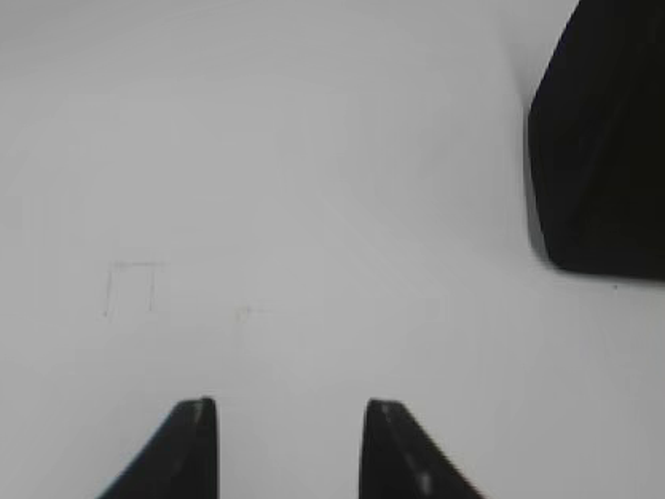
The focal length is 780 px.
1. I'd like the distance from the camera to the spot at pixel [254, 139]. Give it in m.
0.471 m
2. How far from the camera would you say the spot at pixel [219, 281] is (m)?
0.395 m
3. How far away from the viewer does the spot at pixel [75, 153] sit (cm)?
44.7 cm
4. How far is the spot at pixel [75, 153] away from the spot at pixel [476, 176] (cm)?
23.5 cm
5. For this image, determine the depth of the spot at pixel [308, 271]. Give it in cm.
40.7 cm
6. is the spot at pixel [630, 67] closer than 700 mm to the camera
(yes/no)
Yes
